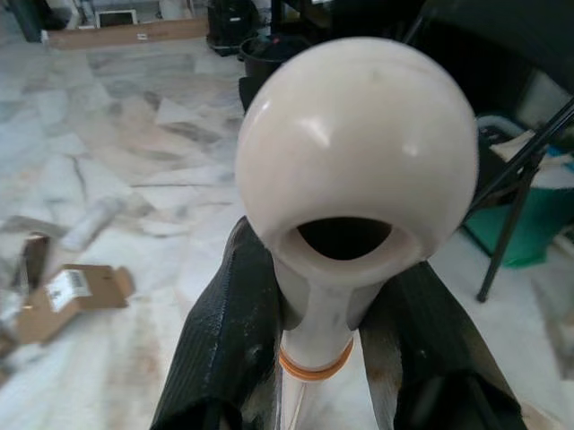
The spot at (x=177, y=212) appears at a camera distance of 111 centimetres.
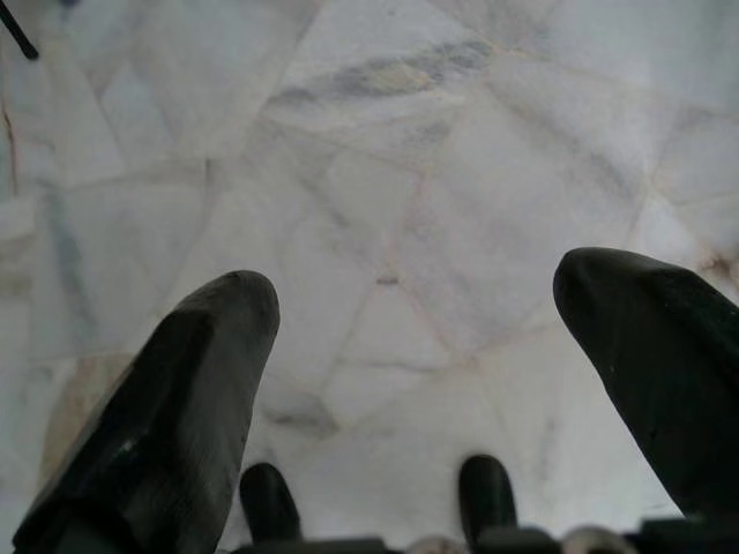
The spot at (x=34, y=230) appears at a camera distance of 86 centimetres.
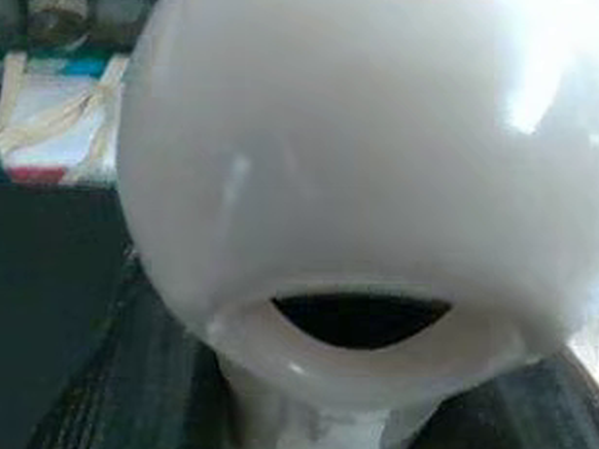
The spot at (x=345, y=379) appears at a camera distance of 6 centimetres.
